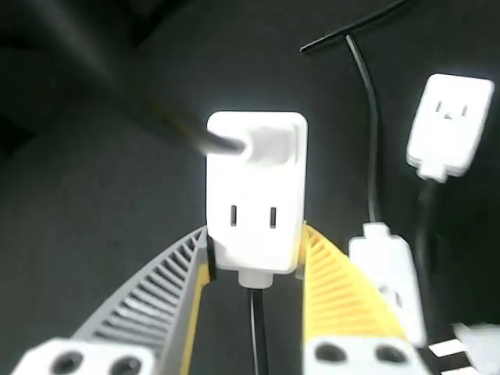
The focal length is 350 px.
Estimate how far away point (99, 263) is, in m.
0.266
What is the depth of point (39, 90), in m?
0.329
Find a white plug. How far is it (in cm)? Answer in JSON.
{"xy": [451, 112], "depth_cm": 19.1}
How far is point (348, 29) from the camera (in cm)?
24.3
